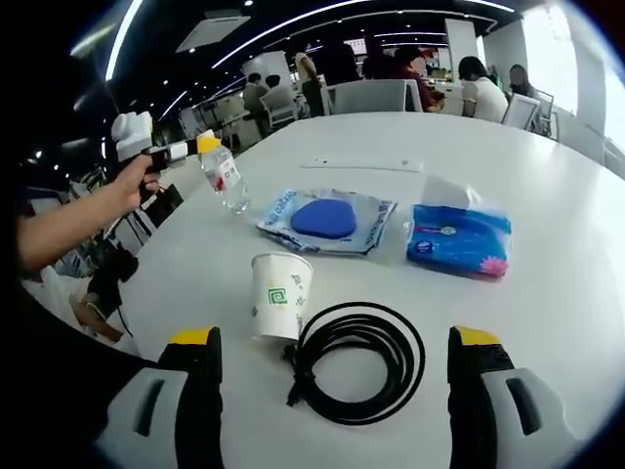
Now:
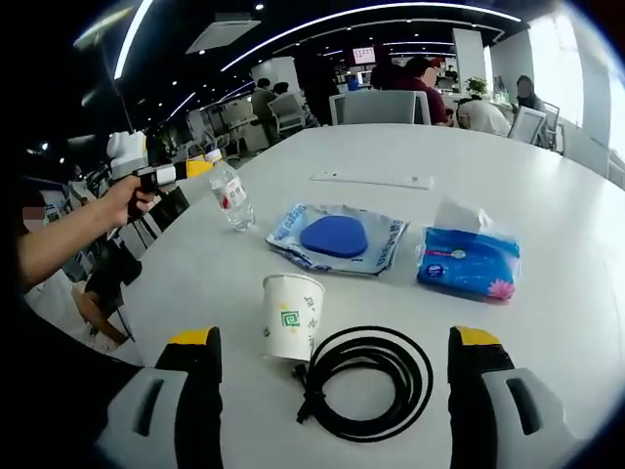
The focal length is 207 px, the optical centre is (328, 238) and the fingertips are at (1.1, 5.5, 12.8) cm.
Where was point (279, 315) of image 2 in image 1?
[266, 292]
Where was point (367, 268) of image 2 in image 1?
[356, 247]
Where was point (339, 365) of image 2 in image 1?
[329, 345]
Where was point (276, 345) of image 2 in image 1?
[264, 323]
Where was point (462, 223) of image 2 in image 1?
[450, 199]
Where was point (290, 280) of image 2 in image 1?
[277, 259]
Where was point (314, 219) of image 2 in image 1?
[304, 203]
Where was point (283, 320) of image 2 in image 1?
[270, 298]
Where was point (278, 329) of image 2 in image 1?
[265, 307]
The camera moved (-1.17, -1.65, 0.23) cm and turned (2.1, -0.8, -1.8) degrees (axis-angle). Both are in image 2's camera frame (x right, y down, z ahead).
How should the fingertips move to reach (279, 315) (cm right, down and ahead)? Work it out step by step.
Same point in image 1: (266, 292)
Lens distortion: too large to triangulate
Estimated depth ≈ 18.5 cm
Right of the camera ≈ -4.7 cm
Down from the camera ≈ 7.4 cm
From the fingertips = (right, down, depth) - fingertips = (-4.7, 7.4, 18.5) - (1.1, 5.5, 12.8) = (-5.8, 1.9, 5.7) cm
Between the fingers? no
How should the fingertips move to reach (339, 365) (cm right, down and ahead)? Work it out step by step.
Same point in image 1: (329, 345)
Lens distortion: too large to triangulate
Estimated depth ≈ 18.8 cm
Right of the camera ≈ 1.1 cm
Down from the camera ≈ 13.4 cm
From the fingertips = (right, down, depth) - fingertips = (1.1, 13.4, 18.8) - (1.1, 5.5, 12.8) = (0.0, 7.9, 6.0) cm
Between the fingers? no
